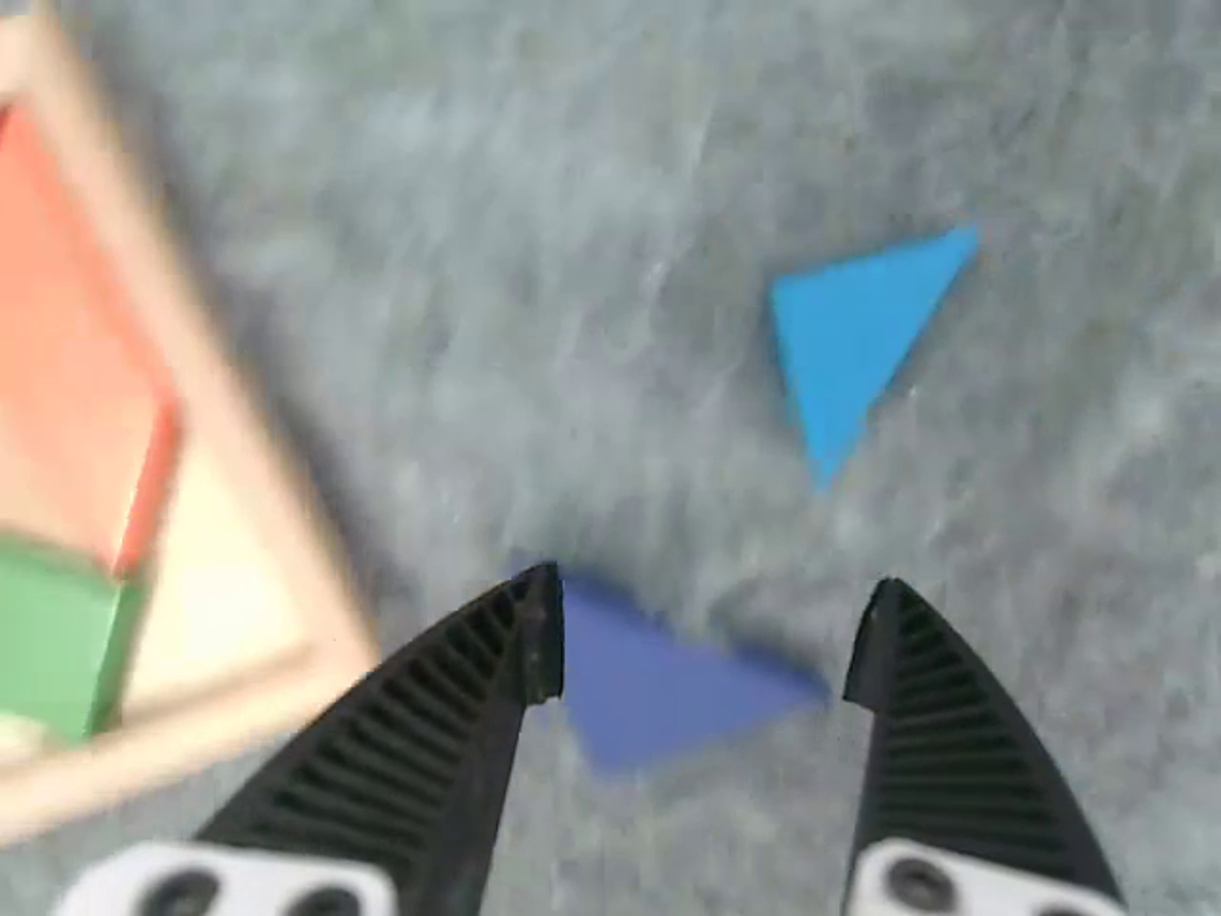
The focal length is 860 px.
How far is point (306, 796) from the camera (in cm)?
8.3
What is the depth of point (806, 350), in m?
0.147
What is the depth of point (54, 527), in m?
0.156
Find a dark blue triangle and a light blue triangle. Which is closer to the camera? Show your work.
Dark blue triangle: at (659, 691), depth: about 16.7 cm
Light blue triangle: at (859, 333), depth: about 14.6 cm
Compare the depths: 14.6 < 16.7
Closer to the camera: light blue triangle
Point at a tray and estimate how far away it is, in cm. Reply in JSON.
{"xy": [239, 458], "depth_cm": 15.3}
